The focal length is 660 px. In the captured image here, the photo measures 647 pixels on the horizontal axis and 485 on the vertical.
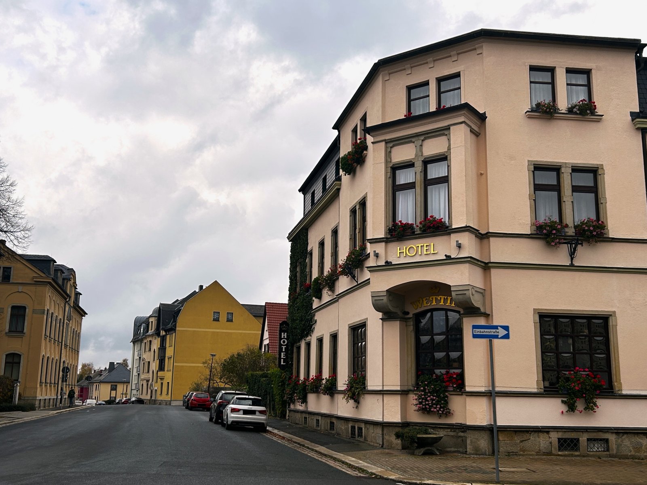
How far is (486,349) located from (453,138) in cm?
567

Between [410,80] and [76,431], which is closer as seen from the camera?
[410,80]

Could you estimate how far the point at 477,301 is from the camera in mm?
16766

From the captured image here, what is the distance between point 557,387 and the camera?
1667cm

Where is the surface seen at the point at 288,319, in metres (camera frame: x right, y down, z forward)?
(-1.74, 3.77, 32.25)

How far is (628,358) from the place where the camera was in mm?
16875

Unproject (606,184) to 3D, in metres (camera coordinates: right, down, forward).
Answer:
(7.74, -1.59, 17.97)

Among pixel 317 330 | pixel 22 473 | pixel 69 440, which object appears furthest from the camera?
pixel 317 330

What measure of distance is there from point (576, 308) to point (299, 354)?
16143 millimetres

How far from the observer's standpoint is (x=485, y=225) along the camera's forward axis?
1770 centimetres

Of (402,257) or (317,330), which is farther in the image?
(317,330)

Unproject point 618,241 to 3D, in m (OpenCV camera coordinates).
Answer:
(7.89, -0.02, 17.55)

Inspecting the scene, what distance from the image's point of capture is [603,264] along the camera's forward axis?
17453 mm

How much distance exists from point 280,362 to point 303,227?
21.7 ft

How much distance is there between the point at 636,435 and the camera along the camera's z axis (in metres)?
16.2

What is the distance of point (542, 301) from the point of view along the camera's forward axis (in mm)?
17203

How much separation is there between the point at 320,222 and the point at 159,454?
14.7m

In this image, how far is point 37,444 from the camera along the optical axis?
18266 mm

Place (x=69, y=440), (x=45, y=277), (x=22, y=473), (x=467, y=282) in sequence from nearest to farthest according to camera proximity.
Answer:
(x=22, y=473)
(x=467, y=282)
(x=69, y=440)
(x=45, y=277)

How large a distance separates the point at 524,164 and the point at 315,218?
42.7ft

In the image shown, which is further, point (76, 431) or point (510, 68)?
point (76, 431)

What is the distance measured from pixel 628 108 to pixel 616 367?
23.7ft

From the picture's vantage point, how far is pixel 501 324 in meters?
16.0
